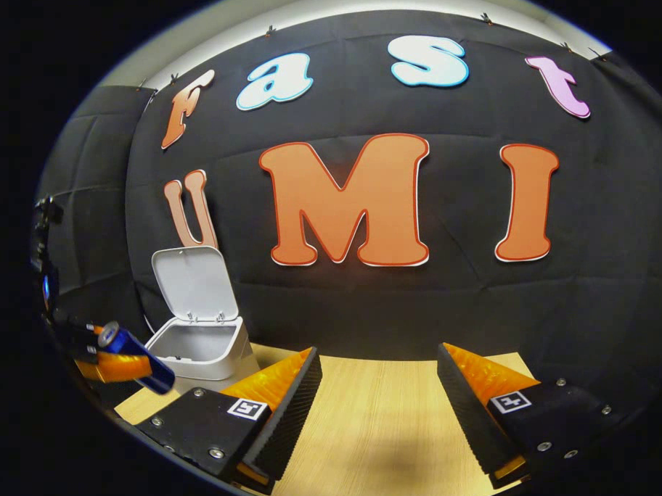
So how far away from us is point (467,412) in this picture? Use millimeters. 67 millimeters.
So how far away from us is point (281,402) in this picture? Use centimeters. 8.2 centimeters.
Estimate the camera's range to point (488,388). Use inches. 2.7 inches.
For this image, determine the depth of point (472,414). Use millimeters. 61 millimeters.
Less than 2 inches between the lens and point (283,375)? No.
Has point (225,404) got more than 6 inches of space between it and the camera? No.
